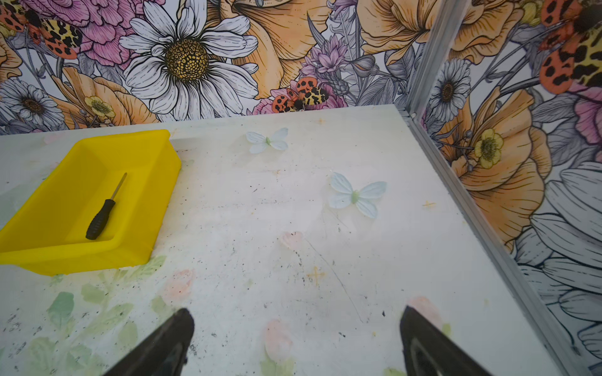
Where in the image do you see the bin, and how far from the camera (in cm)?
[81, 257], 26.7 centimetres
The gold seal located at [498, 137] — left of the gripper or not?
Gold seal not found
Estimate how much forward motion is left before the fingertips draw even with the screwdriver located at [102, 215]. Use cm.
25.8 centimetres
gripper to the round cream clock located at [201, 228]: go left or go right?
Not found
